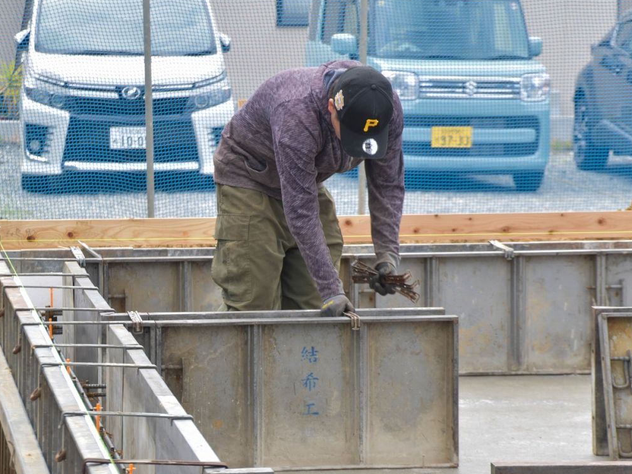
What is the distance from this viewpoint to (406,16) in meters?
21.5

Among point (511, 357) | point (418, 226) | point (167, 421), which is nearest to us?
point (167, 421)

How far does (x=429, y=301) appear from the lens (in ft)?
52.0

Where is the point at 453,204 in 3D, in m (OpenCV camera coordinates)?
(1.32, -0.32, 21.14)

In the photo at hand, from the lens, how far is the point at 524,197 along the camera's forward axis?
70.9 feet

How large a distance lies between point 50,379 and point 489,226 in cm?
1067

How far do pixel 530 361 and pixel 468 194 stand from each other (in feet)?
18.9

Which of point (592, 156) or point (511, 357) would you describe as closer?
point (511, 357)

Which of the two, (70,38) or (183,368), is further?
(70,38)

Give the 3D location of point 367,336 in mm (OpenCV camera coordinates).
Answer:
(270, 526, 11539)

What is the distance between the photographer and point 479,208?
835 inches

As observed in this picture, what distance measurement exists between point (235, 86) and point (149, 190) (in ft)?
6.13

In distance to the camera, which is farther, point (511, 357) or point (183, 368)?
point (511, 357)

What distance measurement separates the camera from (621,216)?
755 inches

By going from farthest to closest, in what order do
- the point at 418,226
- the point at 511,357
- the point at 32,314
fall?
1. the point at 418,226
2. the point at 511,357
3. the point at 32,314

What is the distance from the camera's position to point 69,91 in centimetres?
1961

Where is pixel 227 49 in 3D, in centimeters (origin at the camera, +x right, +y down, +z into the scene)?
(-83, -175, 2042)

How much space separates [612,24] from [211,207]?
204 inches

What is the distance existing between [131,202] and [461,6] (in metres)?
4.54

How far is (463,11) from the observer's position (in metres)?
22.0

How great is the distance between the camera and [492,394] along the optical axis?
48.2 feet

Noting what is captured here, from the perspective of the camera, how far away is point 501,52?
2214 centimetres

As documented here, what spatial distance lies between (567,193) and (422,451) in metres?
10.4
